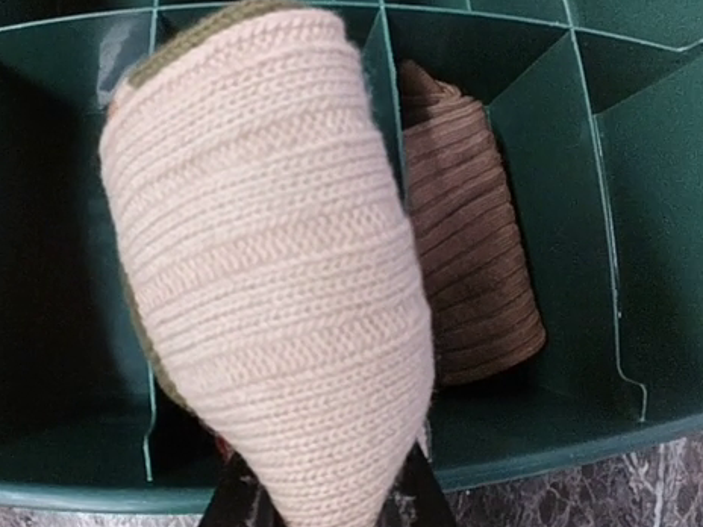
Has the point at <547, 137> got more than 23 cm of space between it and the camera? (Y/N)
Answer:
N
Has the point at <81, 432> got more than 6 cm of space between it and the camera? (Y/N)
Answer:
Y
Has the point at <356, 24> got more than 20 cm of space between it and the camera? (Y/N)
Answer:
N
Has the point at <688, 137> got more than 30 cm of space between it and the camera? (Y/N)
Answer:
N
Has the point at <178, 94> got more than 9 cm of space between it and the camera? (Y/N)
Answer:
N
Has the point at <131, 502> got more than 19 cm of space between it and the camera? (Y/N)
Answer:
N
